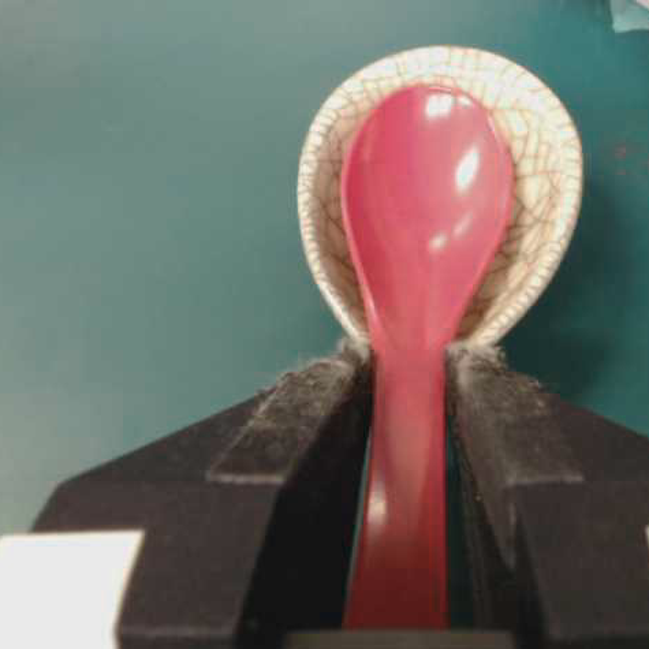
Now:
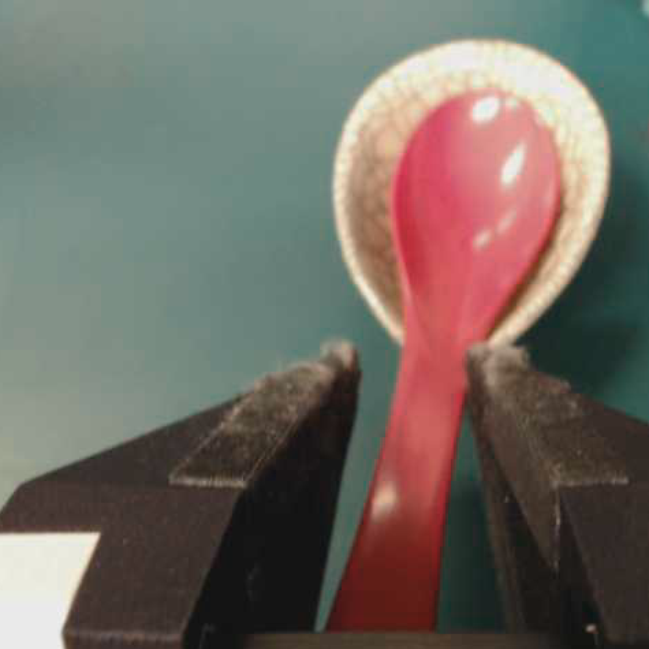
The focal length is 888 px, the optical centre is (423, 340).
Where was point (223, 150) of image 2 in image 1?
[181, 151]
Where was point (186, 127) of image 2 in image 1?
[143, 126]
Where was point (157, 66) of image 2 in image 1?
[114, 62]
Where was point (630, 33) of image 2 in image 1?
[600, 49]
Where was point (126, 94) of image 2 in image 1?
[80, 90]
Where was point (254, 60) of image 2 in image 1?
[216, 61]
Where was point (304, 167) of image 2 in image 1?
[266, 170]
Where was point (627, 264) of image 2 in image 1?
[597, 278]
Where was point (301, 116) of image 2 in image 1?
[264, 119]
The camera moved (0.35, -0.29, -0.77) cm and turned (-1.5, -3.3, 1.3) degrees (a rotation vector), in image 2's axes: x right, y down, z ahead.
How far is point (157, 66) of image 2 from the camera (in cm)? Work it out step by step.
Same point in image 1: (114, 62)
Lens distortion: small
With the camera's turn undone = (114, 62) rotated by (1.5, 3.3, -1.3) degrees = (162, 48)
Parallax in y = 48 - 66 = -18 px
Pixels from centre = 48 - 340 = -292 px
Depth = (focal length * move down - pixels from centre * move ahead) / parallax = (888 * (-0.29) - (-292) * (-0.77)) / (-18) = (-257.52 - 224.84) / (-18) = -482.36 / (-18) = 26.8 cm
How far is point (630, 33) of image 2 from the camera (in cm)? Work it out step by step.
Same point in image 1: (600, 49)
Lens distortion: small
With the camera's turn undone = (600, 49) rotated by (1.5, 3.3, -1.3) degrees = (649, 14)
Parallax in x = 649 - 630 = 19 px
Pixels from centre = 649 - 423 = 226 px
Depth = (focal length * move right - pixels from centre * move ahead) / parallax = (888 * 0.35 - 226 * (-0.77)) / 19 = (310.8 - (-174.02)) / 19 = 484.82 / 19 = 25.5 cm
